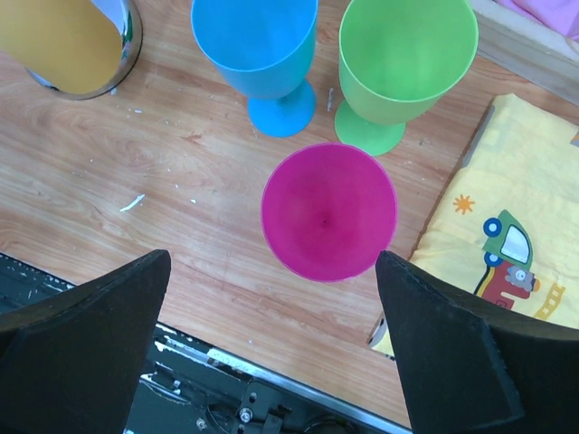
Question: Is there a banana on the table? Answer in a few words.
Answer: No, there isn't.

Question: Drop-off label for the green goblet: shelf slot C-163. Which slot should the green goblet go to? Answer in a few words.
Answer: Shelf slot C-163

Question: depth from camera for the pink cup near (328,212)
No need to be exact. Don't use digits.
Answer: thirty-one centimetres

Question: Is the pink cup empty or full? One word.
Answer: Empty

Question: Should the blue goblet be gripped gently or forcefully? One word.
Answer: Gently

